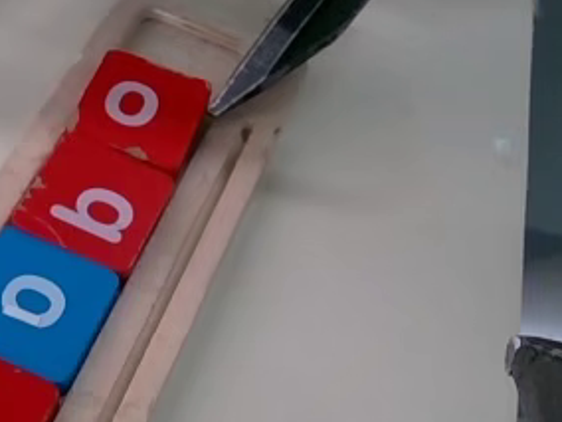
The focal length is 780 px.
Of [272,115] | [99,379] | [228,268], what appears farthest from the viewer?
[272,115]

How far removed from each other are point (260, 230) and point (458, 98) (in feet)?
0.27

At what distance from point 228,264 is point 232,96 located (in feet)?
0.16

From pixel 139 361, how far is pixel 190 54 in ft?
0.32

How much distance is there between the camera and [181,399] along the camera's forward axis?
0.562ft

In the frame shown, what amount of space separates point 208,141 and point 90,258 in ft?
0.17

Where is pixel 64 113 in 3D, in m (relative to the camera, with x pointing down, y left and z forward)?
(-0.026, 0.057, 0.205)

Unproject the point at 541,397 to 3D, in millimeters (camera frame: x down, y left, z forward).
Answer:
(23, -31, 97)

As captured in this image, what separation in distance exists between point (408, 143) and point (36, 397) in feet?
0.42

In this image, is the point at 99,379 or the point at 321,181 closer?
the point at 99,379

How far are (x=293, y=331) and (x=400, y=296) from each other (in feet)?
0.10

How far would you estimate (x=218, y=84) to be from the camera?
0.22 metres

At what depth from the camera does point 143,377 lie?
0.17m

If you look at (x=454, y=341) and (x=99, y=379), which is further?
(x=454, y=341)

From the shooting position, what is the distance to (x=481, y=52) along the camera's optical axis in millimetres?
262

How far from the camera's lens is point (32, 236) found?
17.6cm

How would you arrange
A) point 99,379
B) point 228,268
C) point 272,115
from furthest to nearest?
1. point 272,115
2. point 228,268
3. point 99,379

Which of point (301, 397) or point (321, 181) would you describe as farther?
point (321, 181)

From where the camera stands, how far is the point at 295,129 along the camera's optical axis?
0.23 meters

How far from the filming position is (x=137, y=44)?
226 millimetres

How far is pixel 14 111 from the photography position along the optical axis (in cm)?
20.3

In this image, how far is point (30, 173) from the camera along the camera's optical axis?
19.1cm

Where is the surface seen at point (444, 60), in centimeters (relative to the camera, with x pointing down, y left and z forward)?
(-4.6, -4.9, 25.5)
